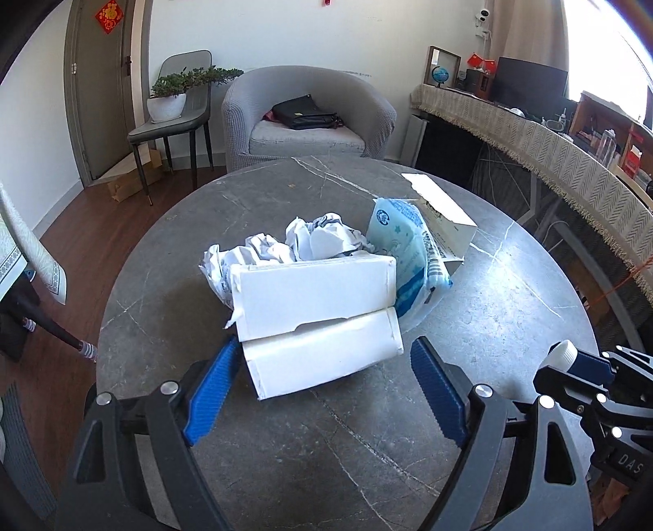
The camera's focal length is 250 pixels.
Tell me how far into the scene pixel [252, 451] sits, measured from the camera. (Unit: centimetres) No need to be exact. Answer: 9
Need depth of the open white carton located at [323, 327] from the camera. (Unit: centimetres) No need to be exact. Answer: 11
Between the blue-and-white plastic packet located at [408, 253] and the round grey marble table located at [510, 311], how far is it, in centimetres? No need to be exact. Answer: 13
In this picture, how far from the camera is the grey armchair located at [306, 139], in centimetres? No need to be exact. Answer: 91
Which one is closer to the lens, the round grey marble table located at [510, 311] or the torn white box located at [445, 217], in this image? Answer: torn white box
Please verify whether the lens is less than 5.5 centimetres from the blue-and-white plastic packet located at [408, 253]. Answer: No.
